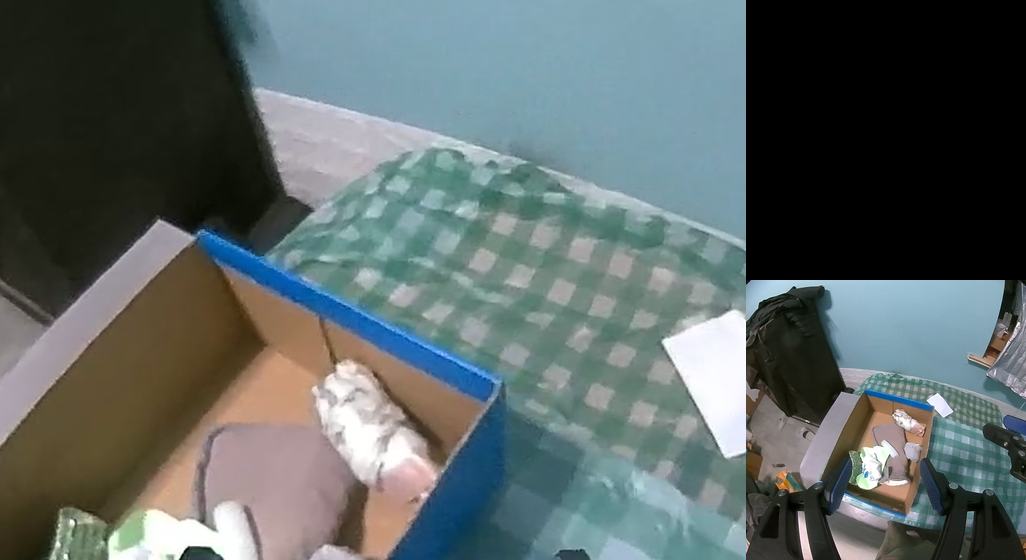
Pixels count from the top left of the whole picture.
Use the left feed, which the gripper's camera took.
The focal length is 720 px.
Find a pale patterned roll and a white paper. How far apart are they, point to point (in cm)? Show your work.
Pale patterned roll: at (368, 423), depth ≈ 42.2 cm
White paper: at (735, 383), depth ≈ 81.3 cm
Offset across the image ≈ 44.3 cm
Depth offset = 81.3 − 42.2 = 39.1 cm
Total distance = √(offset across the image² + depth offset²) = √(44.3² + 39.1²) = 59.1 cm
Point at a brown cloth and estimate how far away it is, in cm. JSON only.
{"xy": [286, 494], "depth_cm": 43.0}
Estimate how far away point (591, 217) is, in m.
0.956
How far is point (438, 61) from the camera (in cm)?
93.0
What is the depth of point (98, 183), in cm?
100.8
